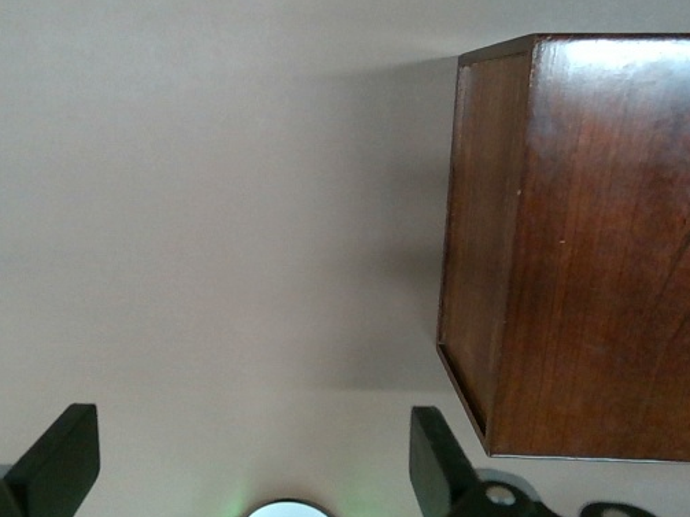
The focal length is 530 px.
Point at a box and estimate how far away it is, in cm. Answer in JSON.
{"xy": [593, 240], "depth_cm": 40.4}
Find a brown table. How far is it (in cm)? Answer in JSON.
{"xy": [615, 255], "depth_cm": 40.6}
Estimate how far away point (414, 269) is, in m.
0.635
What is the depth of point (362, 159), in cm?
60.7
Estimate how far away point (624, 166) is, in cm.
38.9
